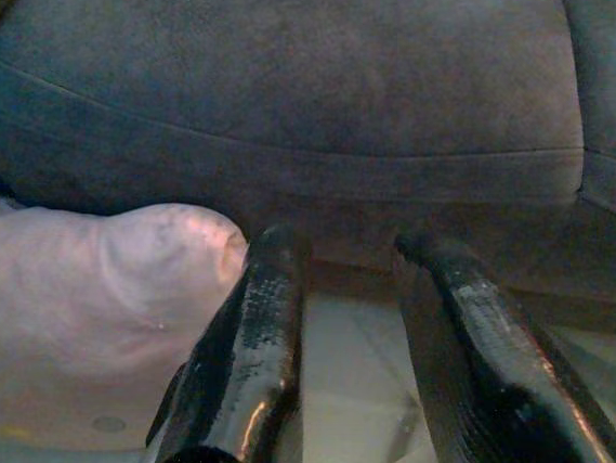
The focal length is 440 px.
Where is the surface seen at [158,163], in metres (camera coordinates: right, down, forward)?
(-0.120, -0.055, 0.343)

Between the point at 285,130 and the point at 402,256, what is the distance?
25.7cm

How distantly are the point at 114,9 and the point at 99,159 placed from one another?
115 millimetres

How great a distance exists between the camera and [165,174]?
350 millimetres

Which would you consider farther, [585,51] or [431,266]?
[585,51]

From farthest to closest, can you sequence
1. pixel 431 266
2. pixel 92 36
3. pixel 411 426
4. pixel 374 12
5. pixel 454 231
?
pixel 411 426 > pixel 454 231 > pixel 374 12 > pixel 92 36 > pixel 431 266

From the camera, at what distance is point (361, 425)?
594 millimetres

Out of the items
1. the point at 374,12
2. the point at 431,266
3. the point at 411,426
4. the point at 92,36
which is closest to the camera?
the point at 431,266

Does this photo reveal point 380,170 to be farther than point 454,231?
No

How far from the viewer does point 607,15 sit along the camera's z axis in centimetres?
40.7

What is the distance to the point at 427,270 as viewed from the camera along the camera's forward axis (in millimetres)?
75

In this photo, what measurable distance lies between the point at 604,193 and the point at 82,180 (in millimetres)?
436

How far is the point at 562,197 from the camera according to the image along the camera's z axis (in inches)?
14.42

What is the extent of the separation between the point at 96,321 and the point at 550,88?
0.420m

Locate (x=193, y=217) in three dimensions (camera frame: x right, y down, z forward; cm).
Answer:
(-9.4, -1.2, 35.3)

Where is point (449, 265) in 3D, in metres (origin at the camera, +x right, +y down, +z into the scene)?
(0.023, 0.005, 0.073)

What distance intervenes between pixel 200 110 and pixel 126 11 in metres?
0.093

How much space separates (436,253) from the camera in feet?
0.254

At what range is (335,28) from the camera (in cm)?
33.0

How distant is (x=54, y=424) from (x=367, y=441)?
1.238 feet

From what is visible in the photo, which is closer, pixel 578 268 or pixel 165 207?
pixel 165 207

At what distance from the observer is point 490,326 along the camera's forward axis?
6.2cm

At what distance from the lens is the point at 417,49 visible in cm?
33.7
